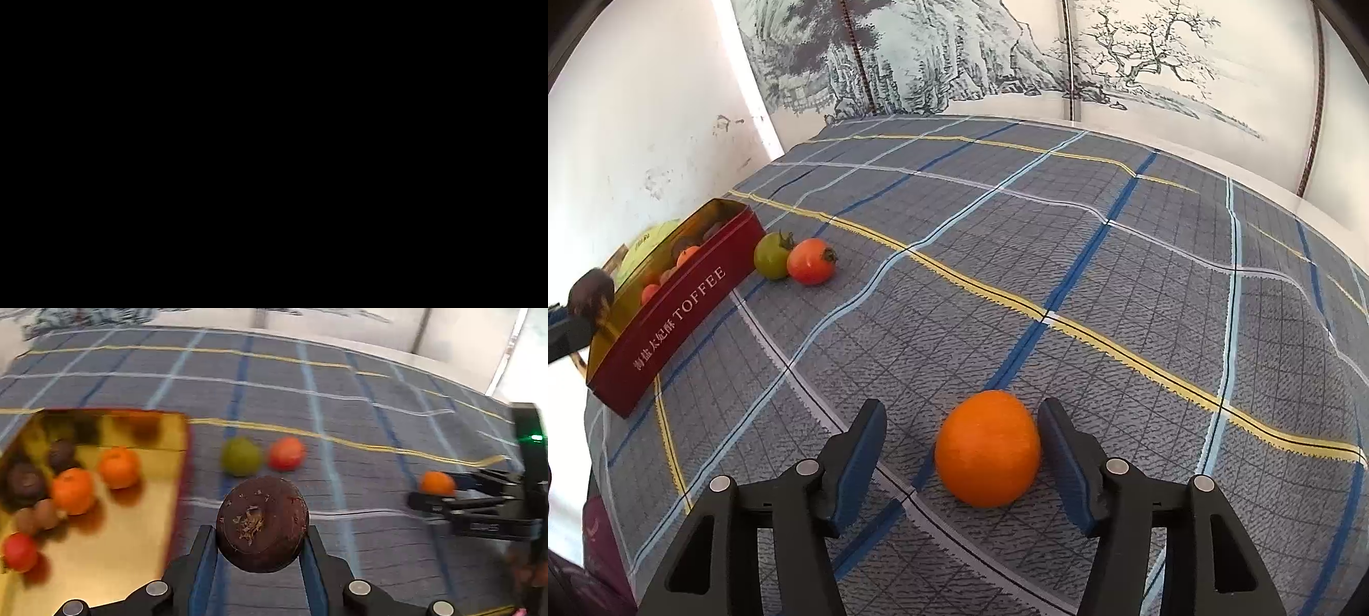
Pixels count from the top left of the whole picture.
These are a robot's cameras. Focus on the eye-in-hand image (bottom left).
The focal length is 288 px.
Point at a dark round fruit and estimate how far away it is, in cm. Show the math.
Location: (263, 524)
Edge pixels: (247, 572), (275, 476)
Size in pixels = √((275 - 247)² + (572 - 476)²) = 100 px
Physical size ≈ 4.0 cm
Depth = focal length × physical size / size in pixels = 288 × 4.0 / 100 = 11.5 cm
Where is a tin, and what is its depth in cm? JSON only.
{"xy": [84, 555], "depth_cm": 18.9}
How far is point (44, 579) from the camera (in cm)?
16.4
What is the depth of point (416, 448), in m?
0.345
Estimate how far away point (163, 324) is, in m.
0.673
